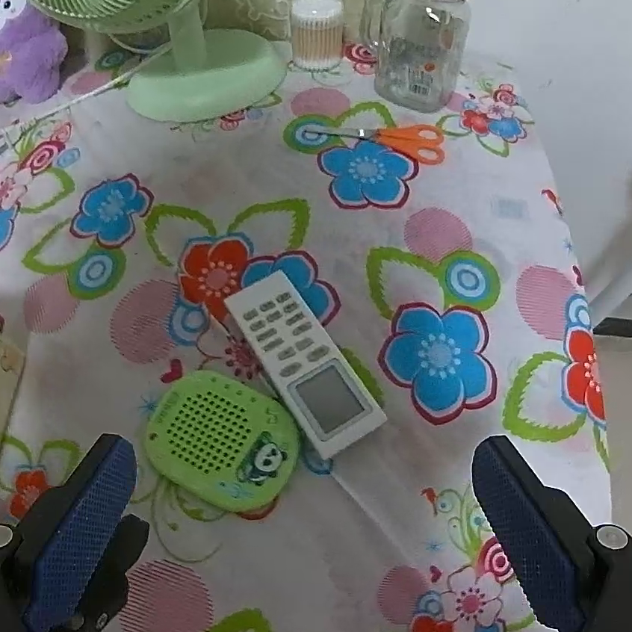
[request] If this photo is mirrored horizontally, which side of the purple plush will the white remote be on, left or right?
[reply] left
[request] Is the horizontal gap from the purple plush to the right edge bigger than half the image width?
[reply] yes
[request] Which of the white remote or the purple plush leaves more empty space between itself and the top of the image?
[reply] the white remote
